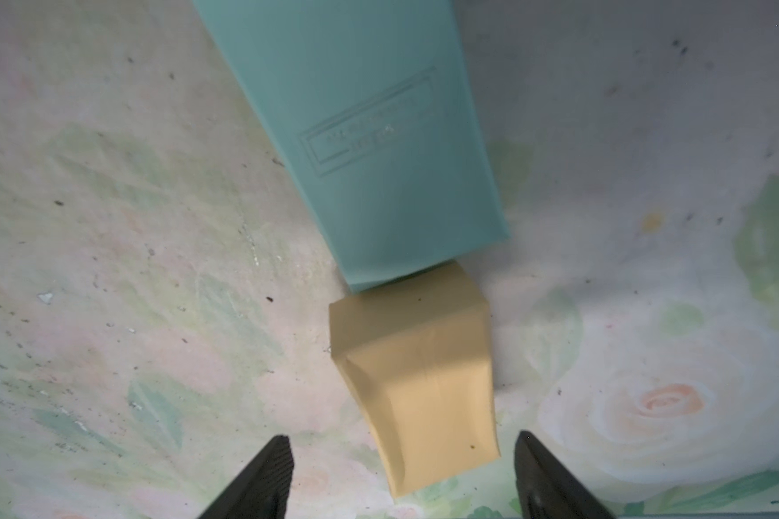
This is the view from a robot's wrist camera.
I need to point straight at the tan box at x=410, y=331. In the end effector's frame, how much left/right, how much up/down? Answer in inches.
The gripper should go 0.1 in to the right and 1.5 in up.
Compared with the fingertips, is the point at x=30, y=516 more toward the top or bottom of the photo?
The point at x=30, y=516 is closer to the bottom edge than the fingertips.
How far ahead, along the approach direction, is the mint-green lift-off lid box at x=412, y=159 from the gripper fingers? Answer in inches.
Approximately 0.6 in.
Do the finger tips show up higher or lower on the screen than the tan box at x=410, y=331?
In the picture, the finger tips appear lower than the tan box at x=410, y=331.
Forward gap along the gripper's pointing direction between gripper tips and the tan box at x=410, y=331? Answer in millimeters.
About 6 mm along the axis.
